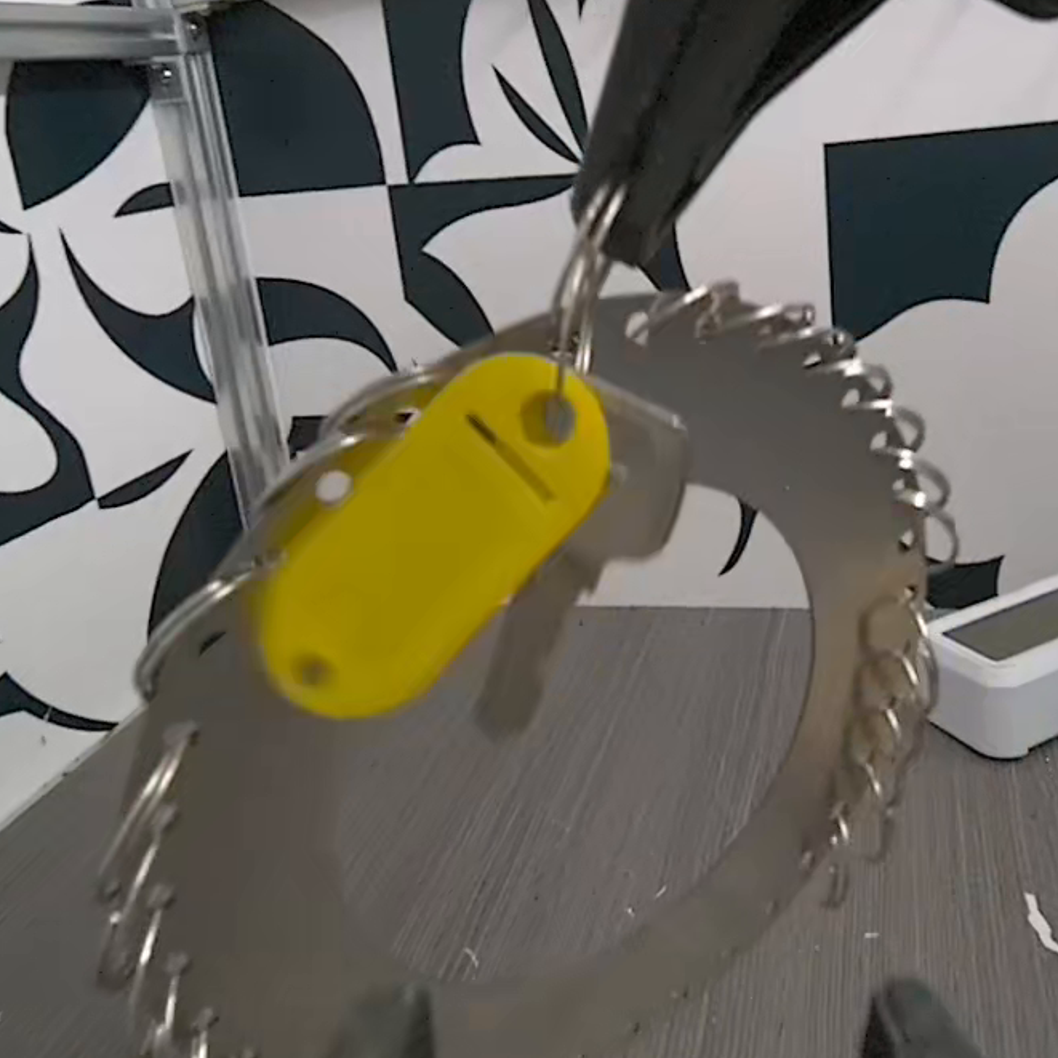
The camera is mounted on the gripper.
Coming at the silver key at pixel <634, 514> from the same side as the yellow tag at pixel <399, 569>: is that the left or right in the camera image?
left
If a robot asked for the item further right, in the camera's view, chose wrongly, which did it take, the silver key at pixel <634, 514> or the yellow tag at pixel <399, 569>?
the yellow tag
